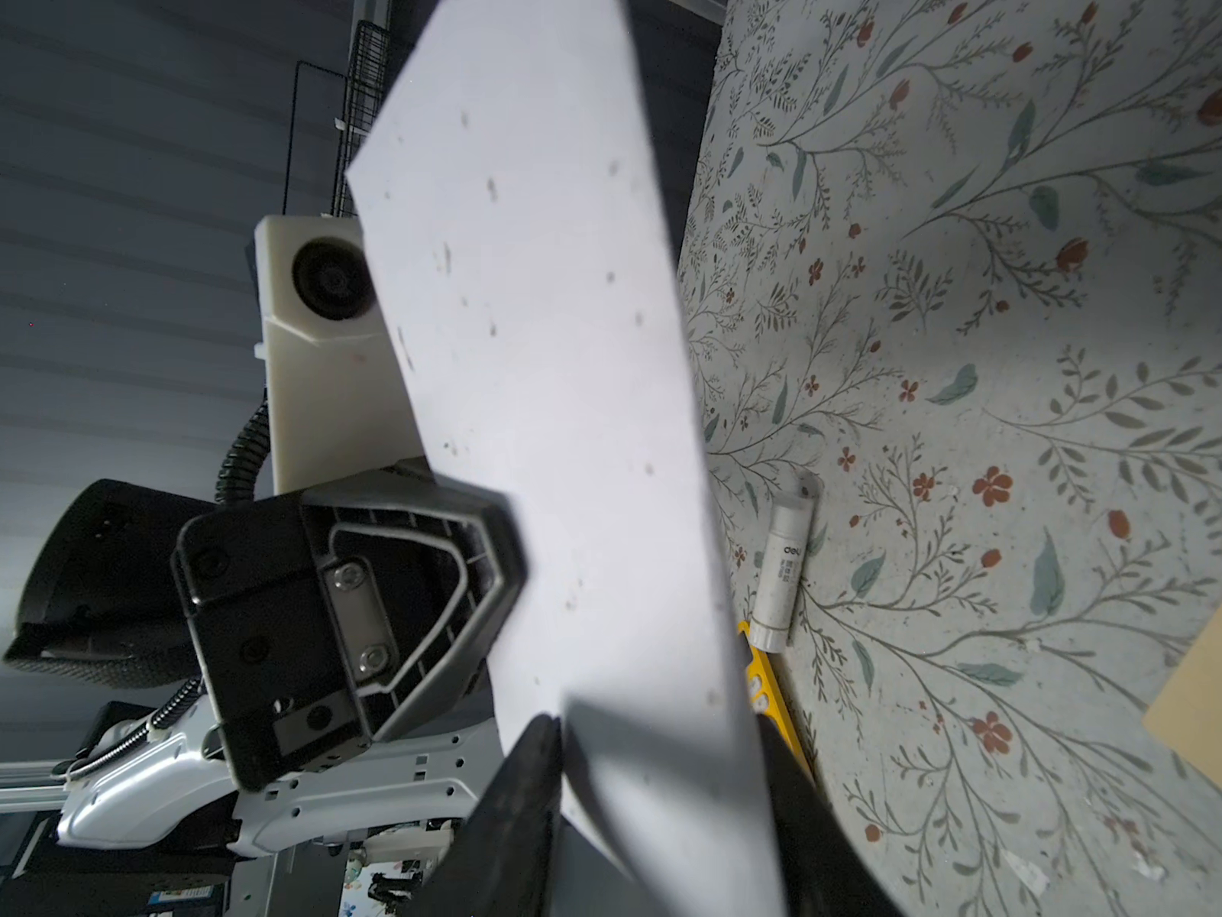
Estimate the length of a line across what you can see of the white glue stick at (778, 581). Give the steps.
Real span ≈ 9.6 cm
Edges: (765, 651), (795, 496)
Span in pixels = √((795 − 765)² + (651 − 496)²) = 158 px
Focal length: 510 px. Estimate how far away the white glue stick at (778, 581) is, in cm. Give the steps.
Depth = focal length × real span / span in pixels = 510 × 9.6 / 158 = 31.0 cm
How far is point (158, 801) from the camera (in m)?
0.30
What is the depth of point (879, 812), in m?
0.26
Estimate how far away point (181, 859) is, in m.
0.35
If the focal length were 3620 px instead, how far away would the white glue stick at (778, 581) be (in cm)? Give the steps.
Depth = focal length × real span / span in pixels = 3620 × 9.6 / 158 = 219.9 cm
